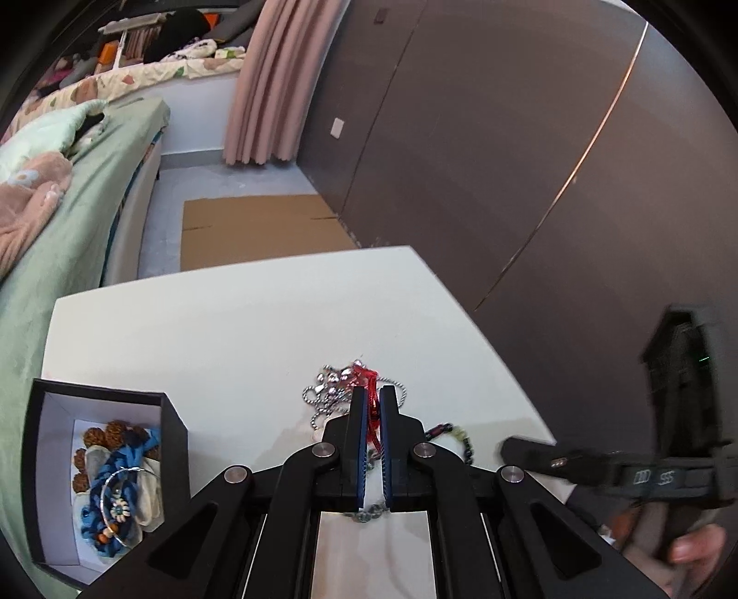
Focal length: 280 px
greater camera distance (point (486,168), point (573,267)): Point (486,168)
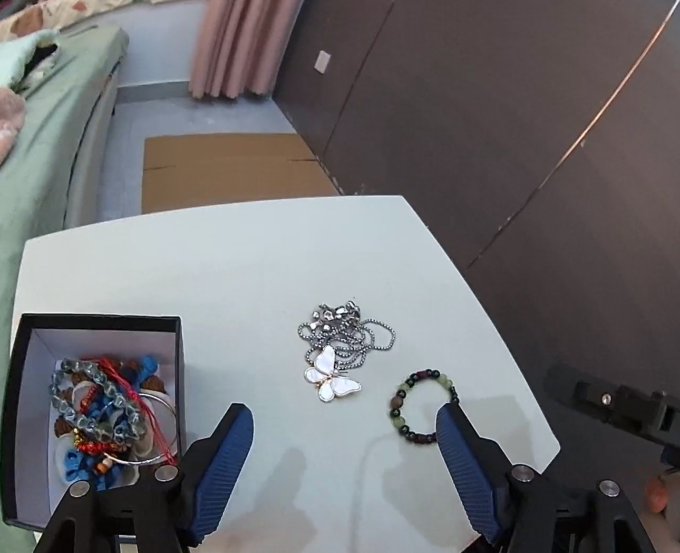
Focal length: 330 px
greater camera distance (point (571,420), point (404,551)): Point (571,420)
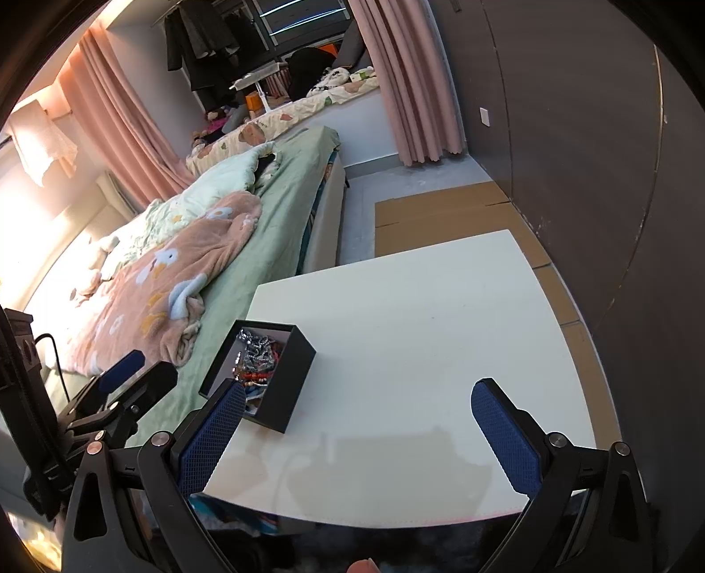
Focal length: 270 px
greater camera distance (point (190,437), point (314,73)): Point (314,73)
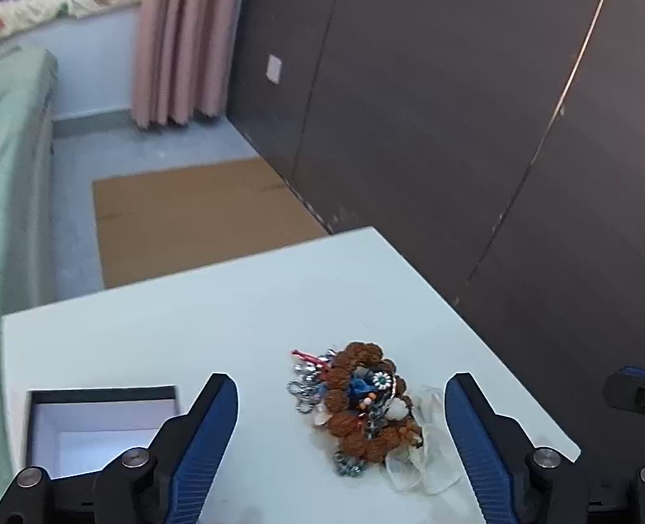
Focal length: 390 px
greater camera distance (point (58,188), point (264,86)): Point (264,86)
